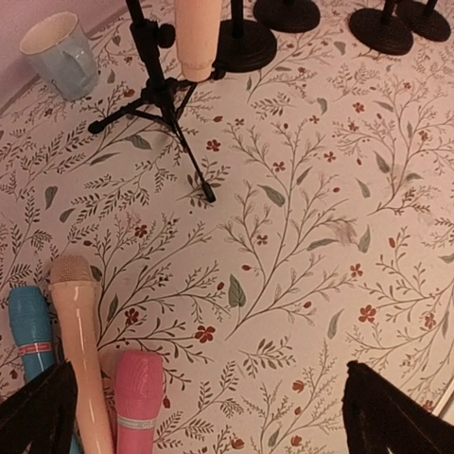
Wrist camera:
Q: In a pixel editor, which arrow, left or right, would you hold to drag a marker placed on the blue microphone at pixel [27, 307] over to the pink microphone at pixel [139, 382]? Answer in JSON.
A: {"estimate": "right"}
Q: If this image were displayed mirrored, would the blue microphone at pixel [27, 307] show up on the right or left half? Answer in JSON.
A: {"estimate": "right"}
